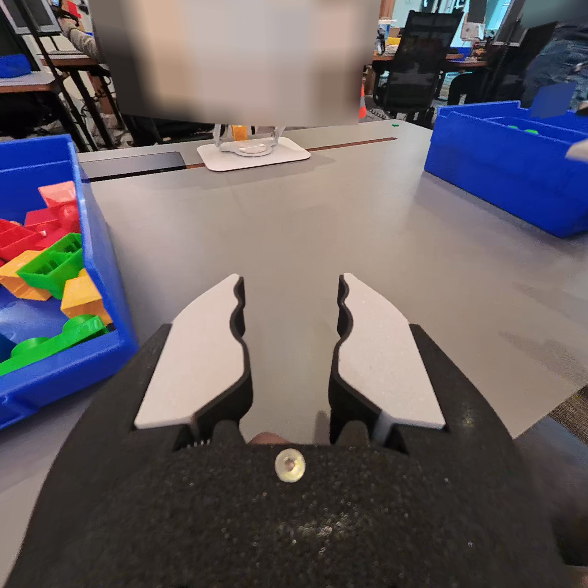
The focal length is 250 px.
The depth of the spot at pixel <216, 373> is 0.072 m.
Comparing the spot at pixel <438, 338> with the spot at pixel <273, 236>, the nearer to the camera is the spot at pixel <438, 338>.
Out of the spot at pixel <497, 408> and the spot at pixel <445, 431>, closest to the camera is the spot at pixel <445, 431>.
